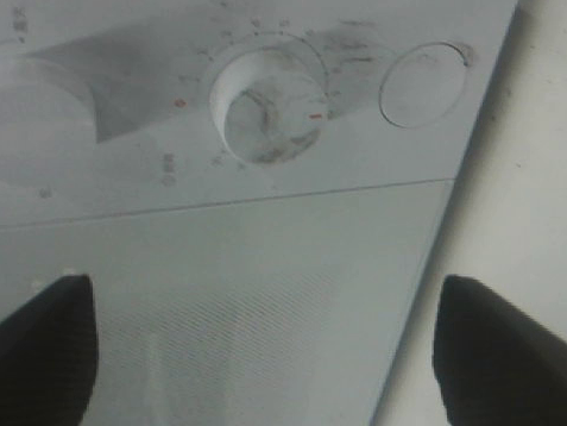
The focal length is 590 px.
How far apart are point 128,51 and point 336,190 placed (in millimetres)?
102

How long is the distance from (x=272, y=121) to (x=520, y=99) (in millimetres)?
111

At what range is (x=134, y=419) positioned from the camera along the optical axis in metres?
0.294

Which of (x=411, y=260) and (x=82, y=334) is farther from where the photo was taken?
(x=411, y=260)

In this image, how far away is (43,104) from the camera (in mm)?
163

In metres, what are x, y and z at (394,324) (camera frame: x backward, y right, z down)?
(-0.313, 0.056, 0.056)

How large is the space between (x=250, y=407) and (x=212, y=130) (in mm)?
173

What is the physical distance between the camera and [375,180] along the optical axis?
0.244 meters

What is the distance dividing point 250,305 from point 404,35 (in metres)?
0.135

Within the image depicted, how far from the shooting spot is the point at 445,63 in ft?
0.713

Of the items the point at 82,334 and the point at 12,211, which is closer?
the point at 82,334

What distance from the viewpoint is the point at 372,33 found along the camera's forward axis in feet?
0.655

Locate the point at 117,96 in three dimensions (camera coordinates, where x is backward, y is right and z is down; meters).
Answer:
(-0.185, -0.053, -0.037)

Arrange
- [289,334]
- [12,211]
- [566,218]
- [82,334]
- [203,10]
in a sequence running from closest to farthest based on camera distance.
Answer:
[82,334] → [203,10] → [12,211] → [566,218] → [289,334]

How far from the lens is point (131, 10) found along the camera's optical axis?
0.557ft

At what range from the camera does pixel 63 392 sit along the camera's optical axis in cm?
10.6

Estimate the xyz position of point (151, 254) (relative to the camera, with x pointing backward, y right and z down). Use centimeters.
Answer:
(-23.2, -5.2, 1.6)

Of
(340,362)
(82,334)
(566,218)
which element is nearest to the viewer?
(82,334)

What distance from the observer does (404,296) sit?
30.1 centimetres

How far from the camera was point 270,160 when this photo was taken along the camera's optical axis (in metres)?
0.199

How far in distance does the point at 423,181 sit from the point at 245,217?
0.256ft

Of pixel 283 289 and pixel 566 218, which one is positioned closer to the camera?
pixel 566 218

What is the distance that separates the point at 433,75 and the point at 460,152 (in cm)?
4.3
